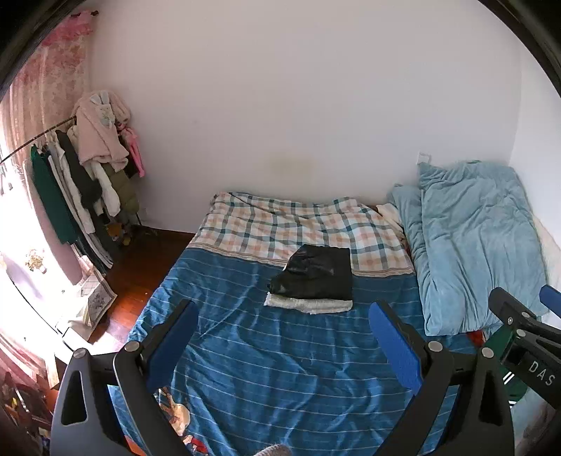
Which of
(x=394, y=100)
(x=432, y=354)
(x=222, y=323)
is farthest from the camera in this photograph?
(x=394, y=100)

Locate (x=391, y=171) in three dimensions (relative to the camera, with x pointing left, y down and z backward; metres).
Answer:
(-0.659, -0.389, -1.129)

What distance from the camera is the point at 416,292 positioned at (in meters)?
0.758

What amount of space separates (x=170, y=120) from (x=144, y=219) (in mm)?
962

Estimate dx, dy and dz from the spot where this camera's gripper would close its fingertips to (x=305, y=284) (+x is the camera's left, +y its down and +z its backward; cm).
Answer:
(-8.4, 13.8, -62.9)

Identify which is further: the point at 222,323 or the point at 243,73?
the point at 243,73

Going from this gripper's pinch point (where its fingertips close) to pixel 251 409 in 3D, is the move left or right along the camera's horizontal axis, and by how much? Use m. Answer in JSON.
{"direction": "left", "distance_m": 0.087}

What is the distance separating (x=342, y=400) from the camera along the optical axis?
476 mm

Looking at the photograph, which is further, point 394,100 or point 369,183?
point 369,183

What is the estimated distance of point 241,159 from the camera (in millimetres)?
1247

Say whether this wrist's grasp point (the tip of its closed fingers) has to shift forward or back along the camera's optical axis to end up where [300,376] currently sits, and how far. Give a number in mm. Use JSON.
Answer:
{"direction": "forward", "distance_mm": 418}

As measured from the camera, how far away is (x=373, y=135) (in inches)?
40.30

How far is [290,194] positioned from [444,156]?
1050mm

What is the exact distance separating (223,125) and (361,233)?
0.995m

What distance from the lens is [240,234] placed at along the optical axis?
1.061 m

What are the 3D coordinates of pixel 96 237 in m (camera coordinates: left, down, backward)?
(1.168, 0.004, -0.982)

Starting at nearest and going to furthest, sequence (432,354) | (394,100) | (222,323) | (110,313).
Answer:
(432,354)
(222,323)
(394,100)
(110,313)

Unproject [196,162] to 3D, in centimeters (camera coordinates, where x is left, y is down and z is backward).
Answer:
(56.7, -49.1, -129.6)

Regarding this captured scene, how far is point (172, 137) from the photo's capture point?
1.207 m

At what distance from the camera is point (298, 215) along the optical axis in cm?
117.6

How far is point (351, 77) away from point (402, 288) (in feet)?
3.465

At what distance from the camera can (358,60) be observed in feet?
2.536

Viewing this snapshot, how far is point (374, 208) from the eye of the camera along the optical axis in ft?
4.089

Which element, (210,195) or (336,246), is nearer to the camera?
(336,246)

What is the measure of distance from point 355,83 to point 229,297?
3.893 ft

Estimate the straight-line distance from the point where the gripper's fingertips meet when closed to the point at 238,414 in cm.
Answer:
57.8

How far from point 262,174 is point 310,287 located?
2.651 ft
